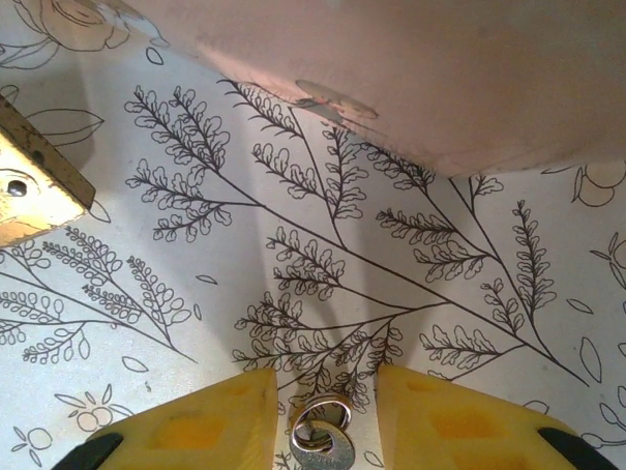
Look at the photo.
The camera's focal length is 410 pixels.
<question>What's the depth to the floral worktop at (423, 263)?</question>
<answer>9.1 centimeters.</answer>
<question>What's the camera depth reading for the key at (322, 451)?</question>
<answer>9.6 centimeters.</answer>
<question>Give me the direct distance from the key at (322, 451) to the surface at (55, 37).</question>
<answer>11.3 centimeters.</answer>
